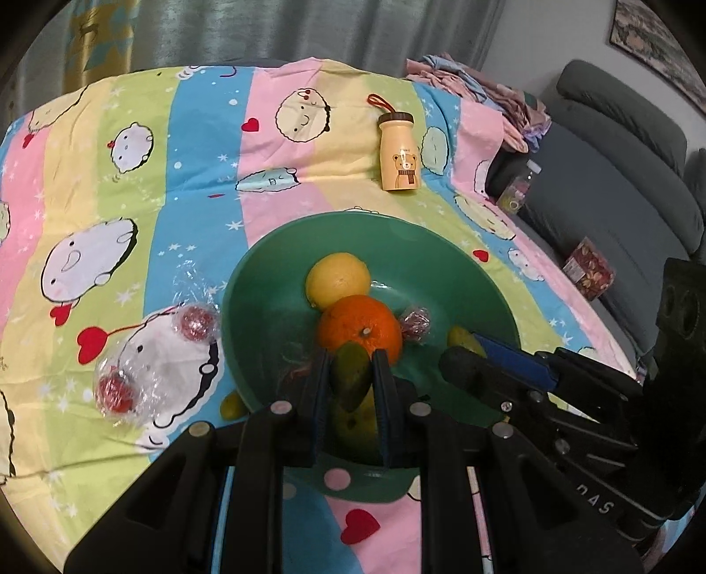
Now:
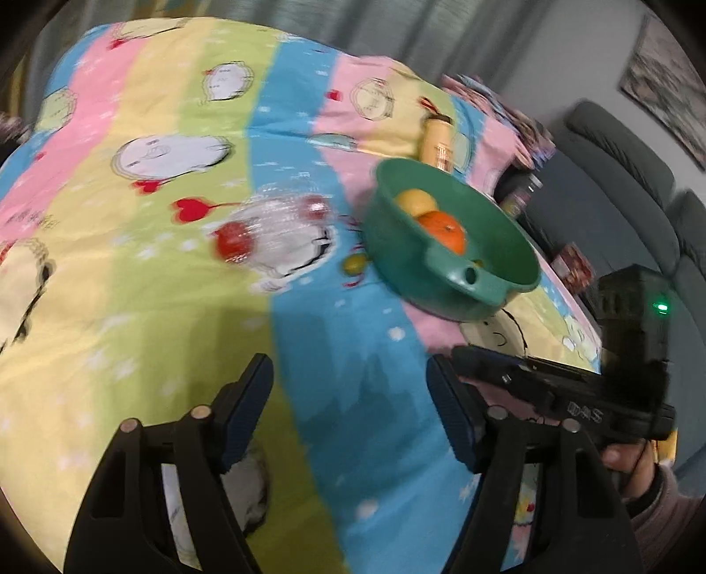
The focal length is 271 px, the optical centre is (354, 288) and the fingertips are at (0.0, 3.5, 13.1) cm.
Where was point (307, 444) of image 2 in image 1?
out of view
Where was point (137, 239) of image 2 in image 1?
[54, 389]
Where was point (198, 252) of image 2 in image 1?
[94, 403]
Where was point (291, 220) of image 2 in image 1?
[175, 344]
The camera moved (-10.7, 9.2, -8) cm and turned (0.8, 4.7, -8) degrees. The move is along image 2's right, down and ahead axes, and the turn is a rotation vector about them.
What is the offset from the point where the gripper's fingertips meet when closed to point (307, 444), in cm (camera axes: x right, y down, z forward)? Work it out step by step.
Same point in image 1: out of view, so can't triangulate
Depth ~ 13.3 cm
Right of the camera ~ -2.6 cm
Down from the camera ~ 8.8 cm
Offset = (right, down, depth) - fingertips = (-2.6, 8.8, 13.3) - (0.0, 3.5, 13.1) = (-2.6, 5.3, 0.2) cm
Between the fingers? no
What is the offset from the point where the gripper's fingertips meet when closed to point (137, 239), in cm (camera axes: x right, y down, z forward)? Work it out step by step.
Same point in image 1: (54, 389)
Lens distortion: too large to triangulate
Depth ~ 16.8 cm
Right of the camera ~ -17.9 cm
Down from the camera ~ -4.1 cm
Offset = (right, down, depth) - fingertips = (-17.9, -4.1, 16.8) - (0.0, 3.5, 13.1) = (-17.9, -7.6, 3.7) cm
Between the fingers? no
